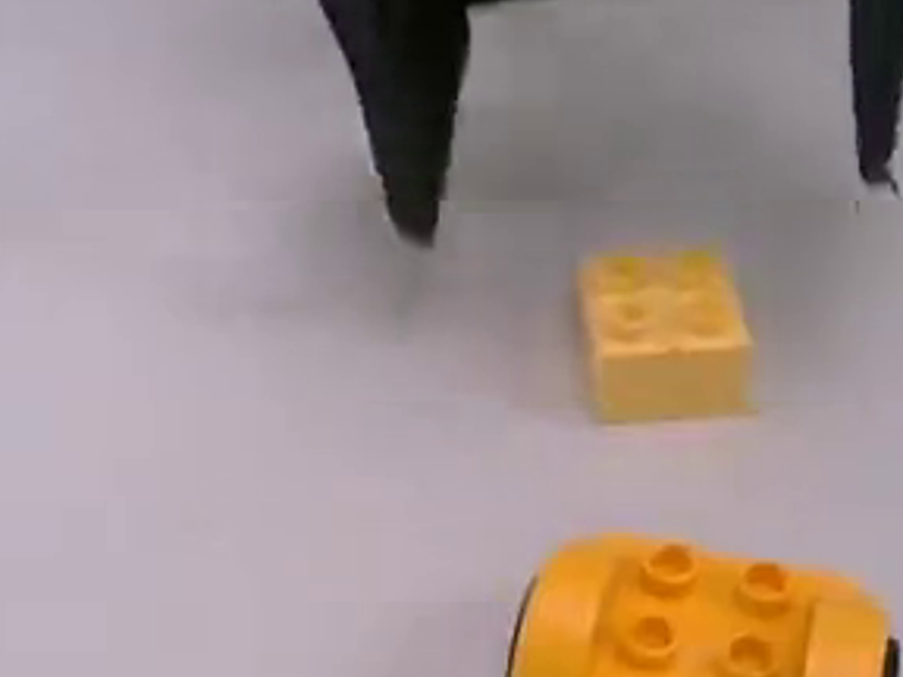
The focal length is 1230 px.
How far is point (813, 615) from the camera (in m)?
0.192
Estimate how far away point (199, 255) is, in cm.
31.8
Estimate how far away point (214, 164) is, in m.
0.348
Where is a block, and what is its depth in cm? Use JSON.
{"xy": [663, 314], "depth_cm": 26.5}
